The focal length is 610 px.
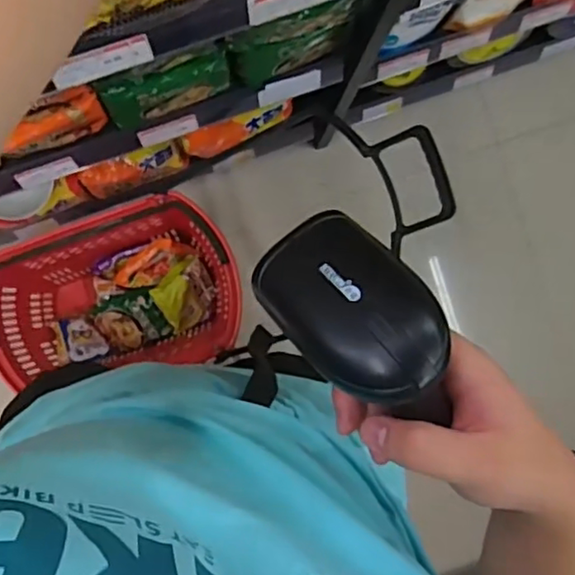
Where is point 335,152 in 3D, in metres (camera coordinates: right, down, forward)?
(0.121, -0.346, 1.626)

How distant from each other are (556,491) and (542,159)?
1.372 m

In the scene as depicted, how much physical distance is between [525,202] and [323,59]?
0.760 m

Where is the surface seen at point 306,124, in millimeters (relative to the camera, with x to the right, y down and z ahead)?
(40, -355, 1379)

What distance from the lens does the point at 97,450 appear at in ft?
1.058

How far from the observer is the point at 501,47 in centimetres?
136.0

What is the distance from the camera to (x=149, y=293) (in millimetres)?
1303

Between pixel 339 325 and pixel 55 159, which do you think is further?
pixel 55 159

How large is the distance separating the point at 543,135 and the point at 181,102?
97.6cm

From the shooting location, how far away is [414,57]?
3.732ft

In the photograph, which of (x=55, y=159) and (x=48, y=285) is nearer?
(x=55, y=159)

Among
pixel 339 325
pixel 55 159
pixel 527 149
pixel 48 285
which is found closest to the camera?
pixel 339 325

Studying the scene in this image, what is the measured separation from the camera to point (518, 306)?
160.9 centimetres

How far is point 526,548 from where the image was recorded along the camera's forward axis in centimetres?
34.2

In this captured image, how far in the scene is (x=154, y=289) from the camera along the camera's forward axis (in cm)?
129.6

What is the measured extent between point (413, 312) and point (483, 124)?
4.625 feet

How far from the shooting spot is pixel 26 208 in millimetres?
1162

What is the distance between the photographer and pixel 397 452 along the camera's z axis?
0.295m

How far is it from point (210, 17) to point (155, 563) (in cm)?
62.0

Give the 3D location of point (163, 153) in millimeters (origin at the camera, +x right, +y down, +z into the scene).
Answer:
(-249, -263, 1233)

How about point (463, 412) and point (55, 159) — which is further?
point (55, 159)

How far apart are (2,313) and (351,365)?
106.5cm

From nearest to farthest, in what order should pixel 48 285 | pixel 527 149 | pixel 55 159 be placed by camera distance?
pixel 55 159 → pixel 48 285 → pixel 527 149
